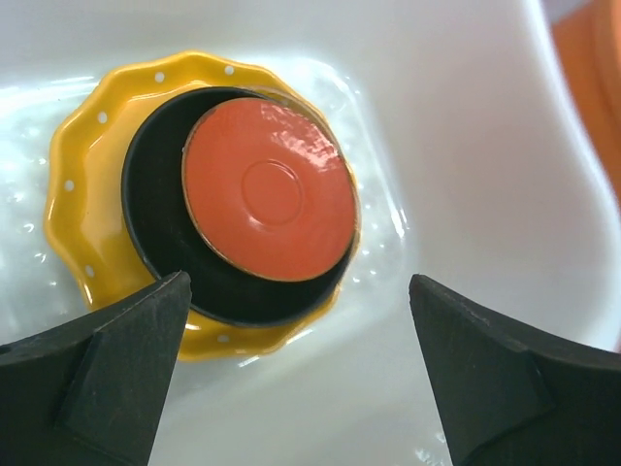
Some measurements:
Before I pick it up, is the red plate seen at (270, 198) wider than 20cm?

no

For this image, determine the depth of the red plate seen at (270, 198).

234mm, roughly.

